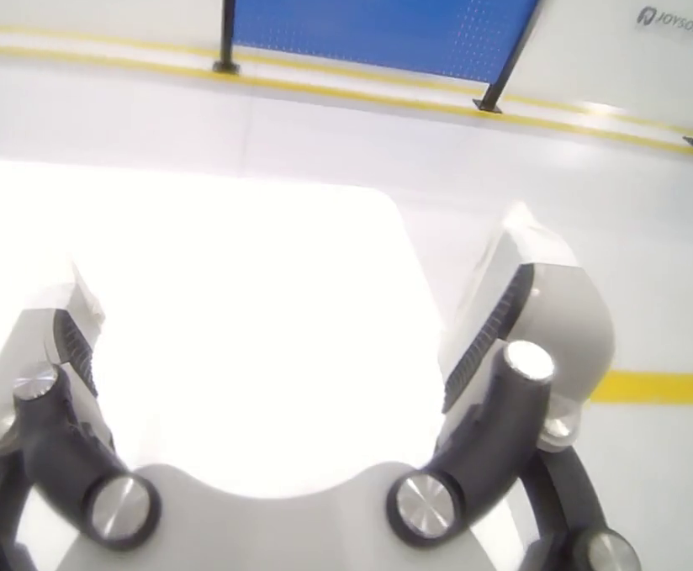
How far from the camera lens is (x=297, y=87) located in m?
1.942

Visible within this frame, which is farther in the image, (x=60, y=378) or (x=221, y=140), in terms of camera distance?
(x=221, y=140)

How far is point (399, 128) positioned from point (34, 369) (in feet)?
6.735

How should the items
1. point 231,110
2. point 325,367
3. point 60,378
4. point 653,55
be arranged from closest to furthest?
1. point 60,378
2. point 325,367
3. point 231,110
4. point 653,55

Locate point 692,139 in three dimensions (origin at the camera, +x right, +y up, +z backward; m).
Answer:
(2.228, 0.935, -2.677)

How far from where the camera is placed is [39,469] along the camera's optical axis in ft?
0.204

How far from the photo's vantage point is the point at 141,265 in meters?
0.328

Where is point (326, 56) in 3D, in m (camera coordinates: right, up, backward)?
(-0.095, 1.186, -1.962)

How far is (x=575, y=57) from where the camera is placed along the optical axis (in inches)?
84.57

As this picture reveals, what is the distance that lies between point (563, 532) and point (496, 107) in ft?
8.514

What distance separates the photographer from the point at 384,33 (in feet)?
6.267

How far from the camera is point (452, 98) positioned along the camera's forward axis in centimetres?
222.7

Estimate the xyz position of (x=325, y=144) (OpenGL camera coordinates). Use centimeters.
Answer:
(-9.0, 61.8, -171.1)

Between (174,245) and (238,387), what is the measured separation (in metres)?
0.148

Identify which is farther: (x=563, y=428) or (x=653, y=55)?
(x=653, y=55)

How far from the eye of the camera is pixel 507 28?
196.9 centimetres

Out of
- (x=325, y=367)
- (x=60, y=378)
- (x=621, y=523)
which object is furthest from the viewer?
(x=621, y=523)

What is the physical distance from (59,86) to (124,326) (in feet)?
6.232

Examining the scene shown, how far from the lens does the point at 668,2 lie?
1970 mm

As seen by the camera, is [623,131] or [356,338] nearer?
[356,338]

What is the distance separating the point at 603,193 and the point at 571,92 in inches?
28.07

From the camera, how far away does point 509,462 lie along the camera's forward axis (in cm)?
7.3

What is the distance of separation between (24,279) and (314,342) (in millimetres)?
241
